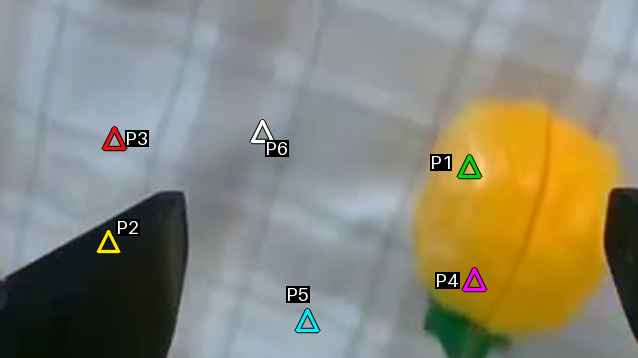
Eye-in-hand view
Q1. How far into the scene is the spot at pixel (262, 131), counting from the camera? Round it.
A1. approximately 21 cm

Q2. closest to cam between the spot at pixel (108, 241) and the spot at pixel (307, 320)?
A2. the spot at pixel (108, 241)

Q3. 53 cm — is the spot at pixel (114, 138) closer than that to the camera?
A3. yes

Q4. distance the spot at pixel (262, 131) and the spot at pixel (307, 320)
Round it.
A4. approximately 6 cm

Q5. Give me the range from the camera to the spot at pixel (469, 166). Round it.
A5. approximately 15 cm

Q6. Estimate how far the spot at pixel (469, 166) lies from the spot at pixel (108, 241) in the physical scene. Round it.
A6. approximately 9 cm

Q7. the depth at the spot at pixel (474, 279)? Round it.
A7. approximately 16 cm

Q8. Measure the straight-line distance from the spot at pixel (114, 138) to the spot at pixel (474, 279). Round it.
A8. approximately 12 cm

